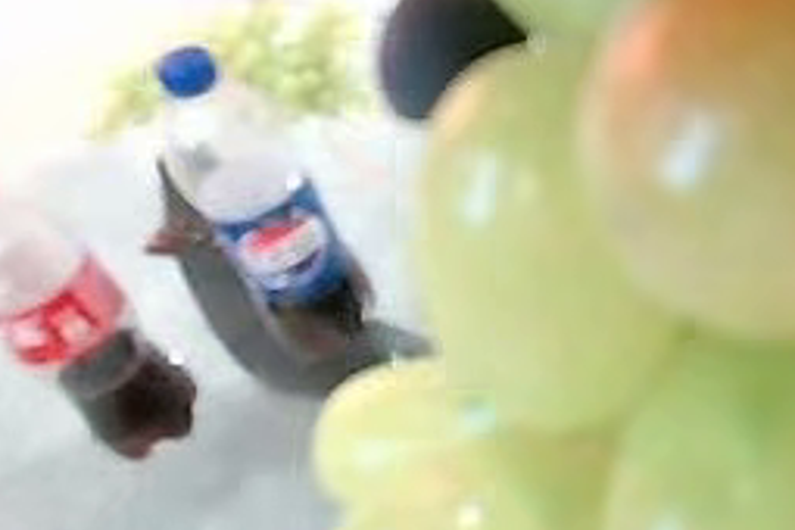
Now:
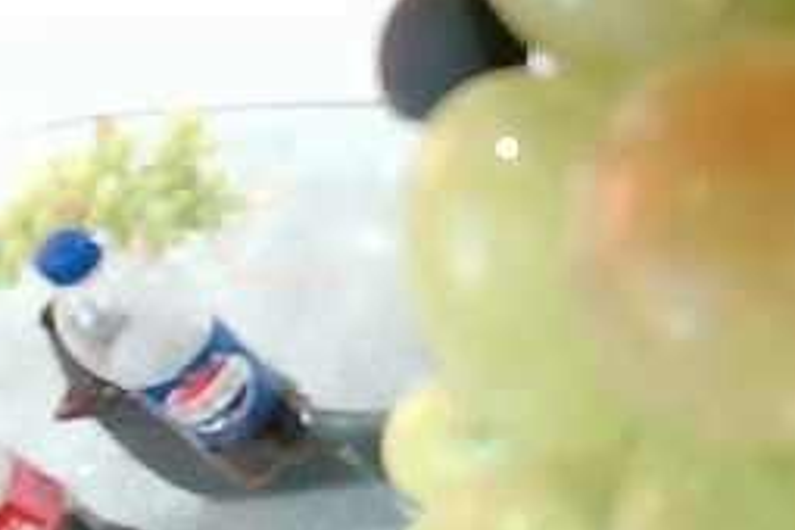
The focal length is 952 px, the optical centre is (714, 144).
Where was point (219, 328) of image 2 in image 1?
[307, 188]
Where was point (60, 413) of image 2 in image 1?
[150, 245]
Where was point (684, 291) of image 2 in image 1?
moved
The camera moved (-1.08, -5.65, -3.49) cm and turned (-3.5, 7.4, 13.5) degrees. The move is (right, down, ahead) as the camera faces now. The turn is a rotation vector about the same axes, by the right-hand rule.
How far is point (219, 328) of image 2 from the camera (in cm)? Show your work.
In image 1: (307, 188)
Lens distortion: small
Without the rotation = (307, 188) rotated by (3.5, -7.4, -13.5) degrees = (172, 246)
Shift in y = 246 − 328 = -82 px
Pixels from centre = 246 − 144 = 102 px
Depth = (focal length × move down − pixels from centre × move ahead) ÷ shift = (952 × (-5.65) − 102 × (-3.49)) ÷ (-82) = (-5378.8 − (-355.98)) ÷ (-82) = -5022.82 ÷ (-82) = 61.3 cm
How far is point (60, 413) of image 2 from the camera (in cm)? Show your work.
In image 1: (150, 245)
Lens distortion: small
Without the rotation = (150, 245) rotated by (3.5, -7.4, -13.5) degrees = (14, 347)
Shift in y = 347 − 413 = -66 px
Pixels from centre = 347 − 144 = 203 px
Depth = (focal length × move down − pixels from centre × move ahead) ÷ shift = (952 × (-5.65) − 203 × (-3.49)) ÷ (-66) = (-5378.8 − (-708.47)) ÷ (-66) = -4670.33 ÷ (-66) = 70.8 cm
